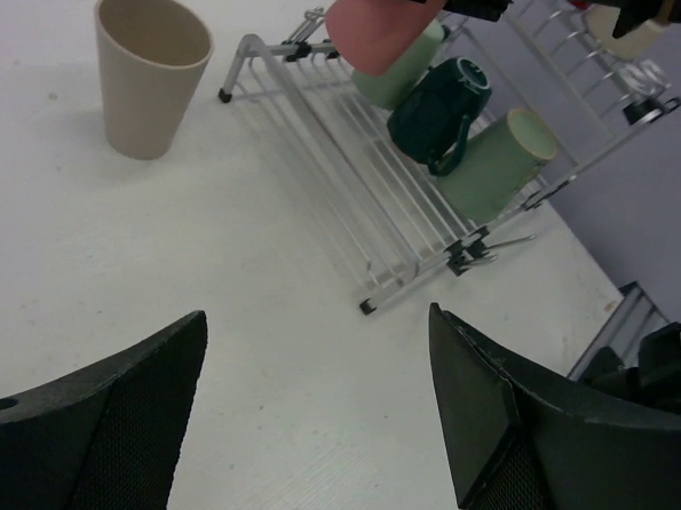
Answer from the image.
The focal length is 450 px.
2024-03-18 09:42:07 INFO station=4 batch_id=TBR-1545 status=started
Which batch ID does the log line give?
The batch ID is TBR-1545.
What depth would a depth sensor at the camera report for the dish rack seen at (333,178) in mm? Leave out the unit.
543
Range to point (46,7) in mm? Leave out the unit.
467
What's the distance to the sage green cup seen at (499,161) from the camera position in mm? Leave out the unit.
498
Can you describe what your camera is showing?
A beige cup stands on a pale speckled surface near a metal wire dish rack holding green and dark teal cups, with a pink cup at the top and dark gripper fingers at the bottom.
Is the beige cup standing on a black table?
No, the surface the beige cup stands on is white or pale grey.
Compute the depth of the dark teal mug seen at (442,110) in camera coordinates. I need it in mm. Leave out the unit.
504
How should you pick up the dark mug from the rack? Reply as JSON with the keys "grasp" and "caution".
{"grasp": "Close gently on the handle or the sides of the mug and lift it clear of the wires", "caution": "Avoid knocking the green cups beside it"}
